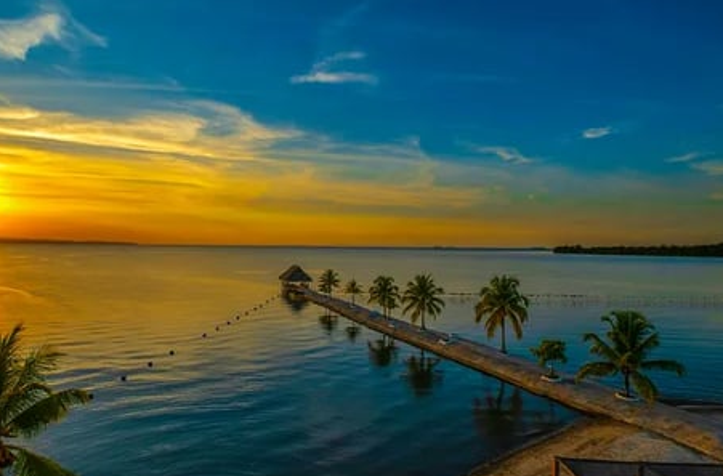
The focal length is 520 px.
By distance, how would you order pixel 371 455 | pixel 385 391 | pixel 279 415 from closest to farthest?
pixel 371 455 < pixel 279 415 < pixel 385 391

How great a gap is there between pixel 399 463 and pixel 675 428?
19.4 metres

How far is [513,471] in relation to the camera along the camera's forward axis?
32.2 meters

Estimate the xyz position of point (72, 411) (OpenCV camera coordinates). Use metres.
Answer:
(-25.24, 15.21, 44.09)

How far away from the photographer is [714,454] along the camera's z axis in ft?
107

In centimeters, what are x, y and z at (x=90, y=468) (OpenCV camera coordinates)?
(-1761, 1503, 3285)

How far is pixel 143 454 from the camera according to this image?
35.1 m

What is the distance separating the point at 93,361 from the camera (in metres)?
61.0

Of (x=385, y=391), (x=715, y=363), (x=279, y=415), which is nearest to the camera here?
(x=279, y=415)

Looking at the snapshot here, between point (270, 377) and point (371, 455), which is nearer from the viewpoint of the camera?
point (371, 455)

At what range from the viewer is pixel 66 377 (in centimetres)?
5251

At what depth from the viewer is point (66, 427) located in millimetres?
40656

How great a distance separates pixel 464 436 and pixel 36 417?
3040 centimetres

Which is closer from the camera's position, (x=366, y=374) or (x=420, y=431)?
(x=420, y=431)

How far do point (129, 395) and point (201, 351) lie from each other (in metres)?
20.7

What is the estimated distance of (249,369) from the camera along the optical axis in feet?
199

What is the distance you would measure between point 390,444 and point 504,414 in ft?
41.7

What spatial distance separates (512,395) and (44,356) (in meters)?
43.6

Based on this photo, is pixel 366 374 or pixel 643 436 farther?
pixel 366 374

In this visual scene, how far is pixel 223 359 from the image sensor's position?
215 ft

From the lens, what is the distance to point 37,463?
17.6 m

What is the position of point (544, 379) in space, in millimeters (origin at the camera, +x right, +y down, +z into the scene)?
(18155, 14235, 52663)

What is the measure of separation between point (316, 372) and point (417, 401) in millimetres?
14835
